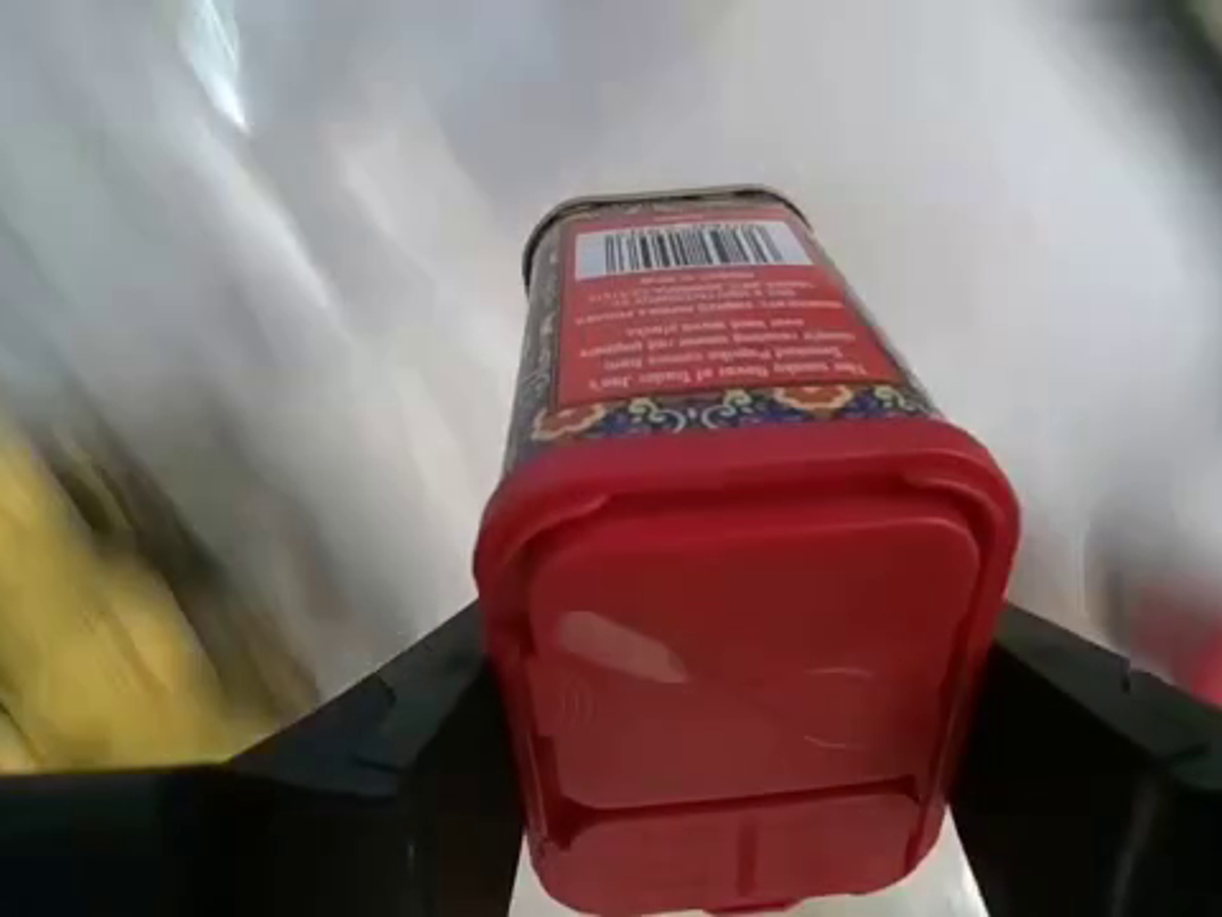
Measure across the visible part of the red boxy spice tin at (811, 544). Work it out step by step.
Actual size ≈ 4.5 cm
Opposite edges: (476, 559), (1018, 535)
Size in pixels = sqrt((1018 - 476)^2 + (559 - 535)^2) = 543 px
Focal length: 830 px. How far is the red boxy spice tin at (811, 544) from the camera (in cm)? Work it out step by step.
Depth = focal length * actual size / size in pixels = 830 * 4.5 / 543 = 6.9 cm
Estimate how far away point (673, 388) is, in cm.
7.5
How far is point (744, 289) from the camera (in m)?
0.094
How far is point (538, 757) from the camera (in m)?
0.077
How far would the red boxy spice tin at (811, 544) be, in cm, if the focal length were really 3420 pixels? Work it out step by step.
Depth = focal length * actual size / size in pixels = 3420 * 4.5 / 543 = 28.3 cm
